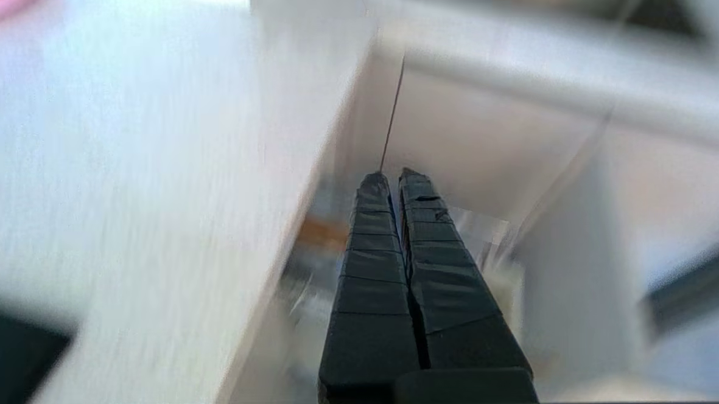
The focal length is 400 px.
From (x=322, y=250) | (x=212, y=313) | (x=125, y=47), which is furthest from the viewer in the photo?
(x=322, y=250)

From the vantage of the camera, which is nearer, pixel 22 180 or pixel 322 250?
pixel 22 180

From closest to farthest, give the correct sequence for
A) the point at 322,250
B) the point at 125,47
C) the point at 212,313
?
the point at 212,313 < the point at 125,47 < the point at 322,250

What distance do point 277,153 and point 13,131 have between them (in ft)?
0.748

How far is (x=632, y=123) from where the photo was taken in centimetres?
54.2

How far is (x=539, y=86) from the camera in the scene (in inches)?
21.04

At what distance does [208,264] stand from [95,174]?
5.10 inches

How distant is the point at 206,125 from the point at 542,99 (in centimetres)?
44.0

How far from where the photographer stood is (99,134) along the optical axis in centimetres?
34.5

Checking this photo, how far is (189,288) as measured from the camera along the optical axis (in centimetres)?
28.7

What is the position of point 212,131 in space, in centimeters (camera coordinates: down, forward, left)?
(-6.4, 35.6, 13.3)

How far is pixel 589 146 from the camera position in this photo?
0.594 metres

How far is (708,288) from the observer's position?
76.7 cm

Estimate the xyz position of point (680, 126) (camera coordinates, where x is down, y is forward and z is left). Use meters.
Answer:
(-0.101, 0.527, -0.427)

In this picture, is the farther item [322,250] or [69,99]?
[322,250]

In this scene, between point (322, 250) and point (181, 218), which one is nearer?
point (181, 218)

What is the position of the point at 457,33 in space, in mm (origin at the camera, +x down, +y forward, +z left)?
(-205, 484, -119)

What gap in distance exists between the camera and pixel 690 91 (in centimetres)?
46.8

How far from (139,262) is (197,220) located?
5.1 cm

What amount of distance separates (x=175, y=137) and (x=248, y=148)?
2.60 inches

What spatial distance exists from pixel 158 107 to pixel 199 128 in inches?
1.84

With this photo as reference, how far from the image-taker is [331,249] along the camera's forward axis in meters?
0.620

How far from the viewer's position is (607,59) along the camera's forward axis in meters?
0.466
